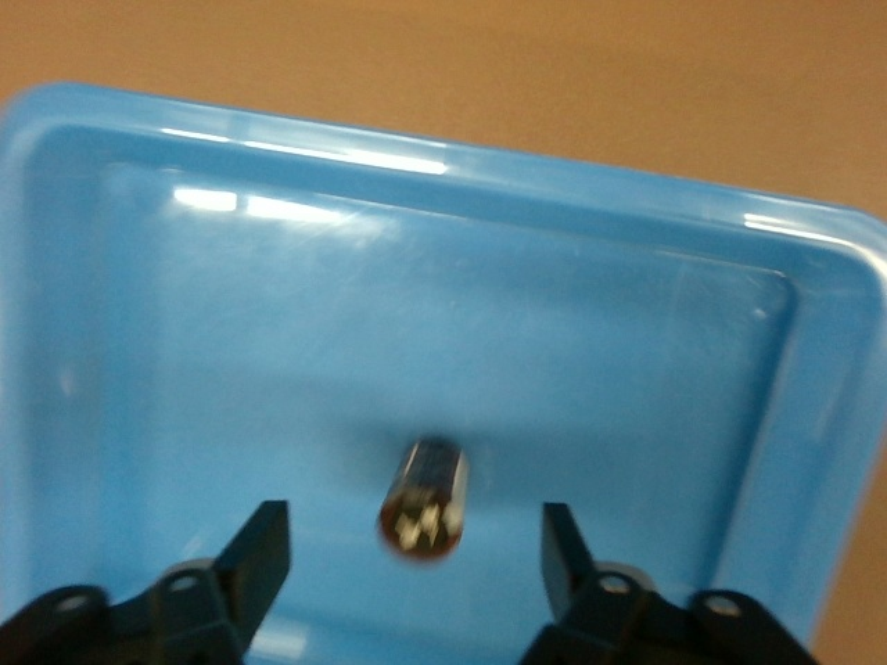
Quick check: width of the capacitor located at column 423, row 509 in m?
0.027 metres
